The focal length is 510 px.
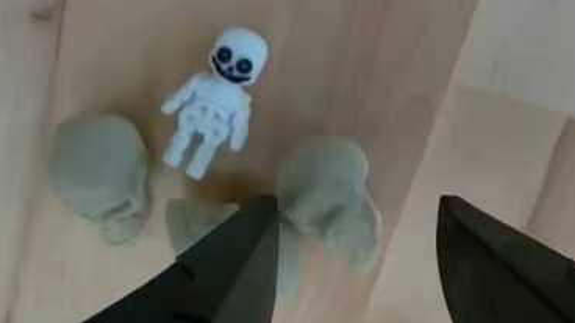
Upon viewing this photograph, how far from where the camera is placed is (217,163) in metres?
0.124

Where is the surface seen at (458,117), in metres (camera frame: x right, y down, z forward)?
(0.041, -0.010, 0.118)

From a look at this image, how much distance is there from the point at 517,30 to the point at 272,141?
2.43 inches

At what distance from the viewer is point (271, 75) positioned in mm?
117

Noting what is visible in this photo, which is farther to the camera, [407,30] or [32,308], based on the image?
[32,308]

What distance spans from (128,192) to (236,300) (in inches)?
2.10

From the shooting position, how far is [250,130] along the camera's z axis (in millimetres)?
122

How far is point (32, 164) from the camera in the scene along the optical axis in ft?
0.420

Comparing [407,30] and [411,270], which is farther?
[411,270]

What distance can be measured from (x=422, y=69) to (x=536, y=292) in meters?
0.061

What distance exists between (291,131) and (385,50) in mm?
29

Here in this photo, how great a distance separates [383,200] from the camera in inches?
4.97

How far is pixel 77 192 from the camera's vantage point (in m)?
0.111

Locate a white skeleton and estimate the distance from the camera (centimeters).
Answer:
[214, 94], 10.8 centimeters

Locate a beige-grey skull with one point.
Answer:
(102, 181)

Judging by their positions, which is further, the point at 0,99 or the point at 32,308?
the point at 32,308

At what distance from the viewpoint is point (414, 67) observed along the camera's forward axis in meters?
0.114

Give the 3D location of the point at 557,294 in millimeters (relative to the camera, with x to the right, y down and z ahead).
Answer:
(35, 17, 65)

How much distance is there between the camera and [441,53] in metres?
0.113
